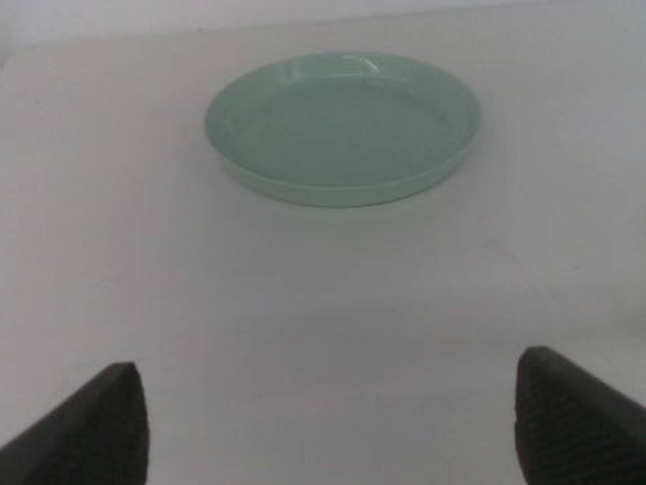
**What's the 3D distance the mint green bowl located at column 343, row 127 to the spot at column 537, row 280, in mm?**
Approx. 186 mm

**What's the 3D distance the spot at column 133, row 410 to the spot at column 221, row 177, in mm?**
Approx. 297 mm

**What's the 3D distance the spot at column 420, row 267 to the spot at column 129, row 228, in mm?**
Approx. 171 mm

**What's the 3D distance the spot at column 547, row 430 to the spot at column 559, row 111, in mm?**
Approx. 380 mm

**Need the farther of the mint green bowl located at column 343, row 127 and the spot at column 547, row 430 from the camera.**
The mint green bowl located at column 343, row 127

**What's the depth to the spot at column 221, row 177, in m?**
Approx. 0.396 m

